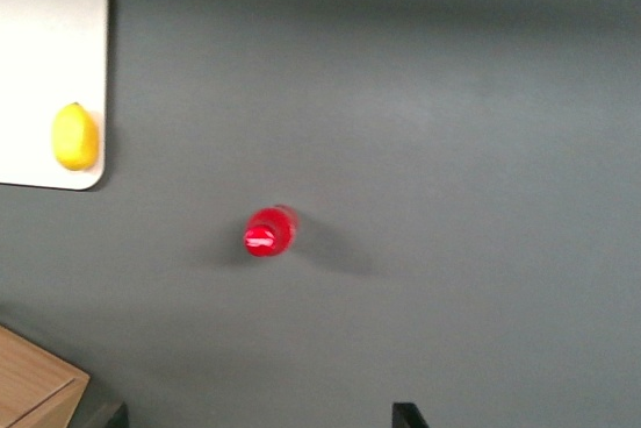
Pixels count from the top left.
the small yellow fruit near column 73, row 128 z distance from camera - 0.538 meters
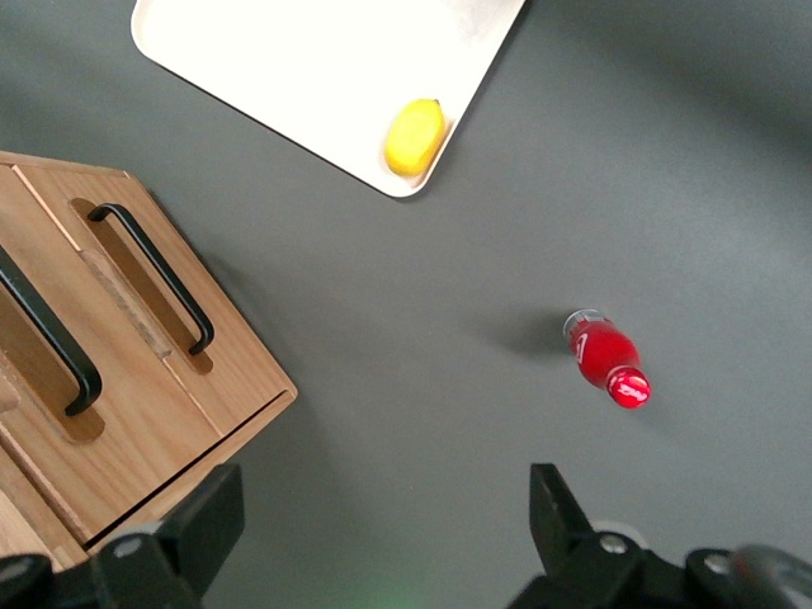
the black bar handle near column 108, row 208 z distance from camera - 0.456 meters
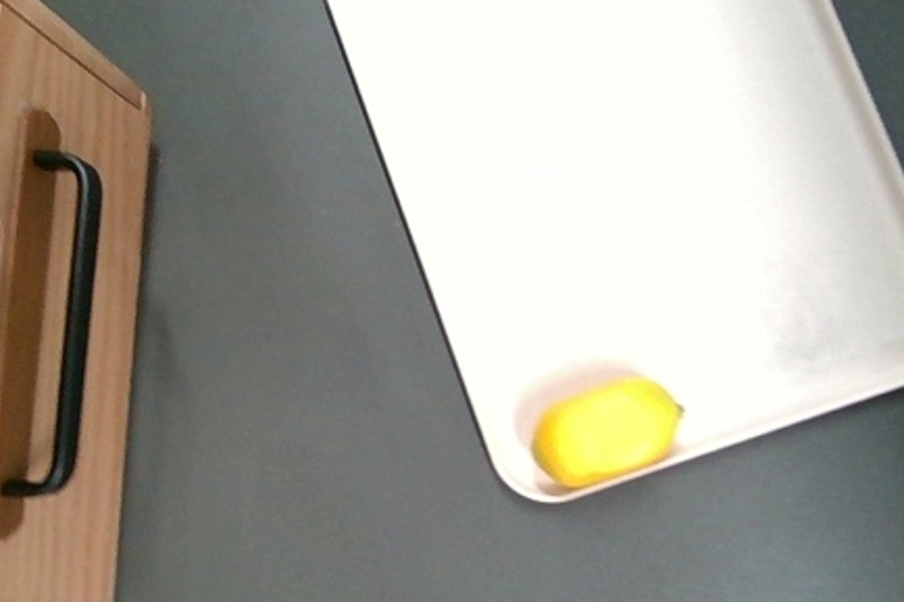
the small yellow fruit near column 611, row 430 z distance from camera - 0.421 meters
